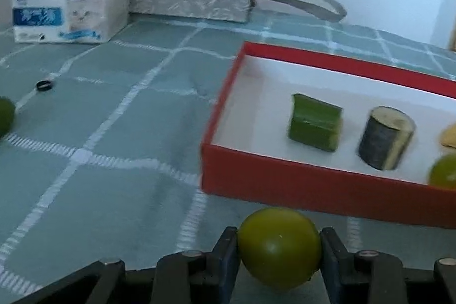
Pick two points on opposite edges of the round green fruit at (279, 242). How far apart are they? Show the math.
Actual span ≈ 3.1 cm
Opposite edges: (279, 207), (279, 290)
Span in the image = 290 - 207 = 83 px
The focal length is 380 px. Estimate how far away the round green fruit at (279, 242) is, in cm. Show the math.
Distance from the camera = focal length × actual span / span in the image = 380 × 3.1 / 83 = 14.2 cm
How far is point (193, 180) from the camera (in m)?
0.225
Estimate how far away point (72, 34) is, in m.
0.376
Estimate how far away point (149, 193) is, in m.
0.209
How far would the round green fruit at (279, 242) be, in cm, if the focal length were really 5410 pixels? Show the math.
Distance from the camera = focal length × actual span / span in the image = 5410 × 3.1 / 83 = 202.1 cm
